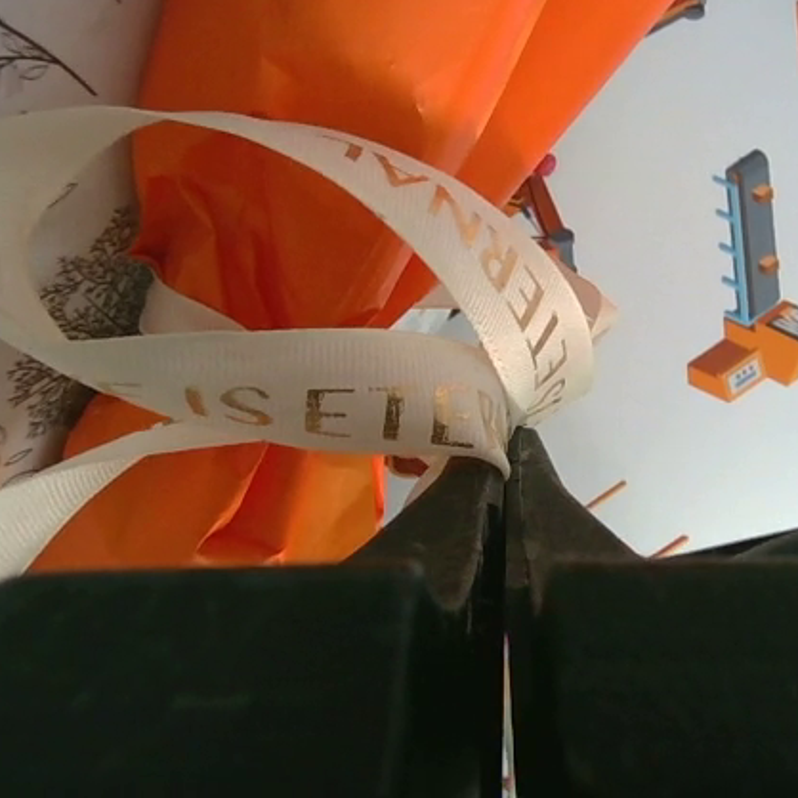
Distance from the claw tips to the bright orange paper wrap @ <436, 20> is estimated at 77 mm.
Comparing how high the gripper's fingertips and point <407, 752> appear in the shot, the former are higher.
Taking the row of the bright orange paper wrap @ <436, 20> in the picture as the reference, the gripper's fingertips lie below it.
